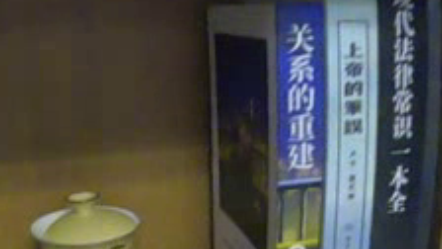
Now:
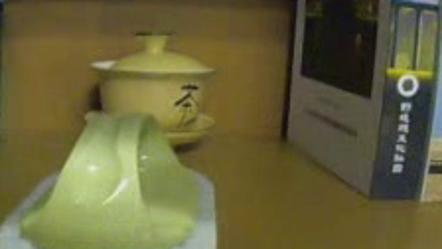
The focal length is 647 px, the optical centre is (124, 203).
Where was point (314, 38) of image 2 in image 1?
[226, 180]
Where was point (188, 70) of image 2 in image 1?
[114, 233]
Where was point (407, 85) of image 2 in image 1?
out of view
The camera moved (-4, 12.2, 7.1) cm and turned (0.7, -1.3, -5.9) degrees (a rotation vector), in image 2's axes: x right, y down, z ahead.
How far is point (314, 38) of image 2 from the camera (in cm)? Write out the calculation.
Match in image 1: (226, 180)
Lens distortion: too large to triangulate
Depth by eye ≈ 42.5 cm
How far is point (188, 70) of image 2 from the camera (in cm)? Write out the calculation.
Match in image 1: (114, 233)
Lens distortion: too large to triangulate
Depth by eye ≈ 40.2 cm
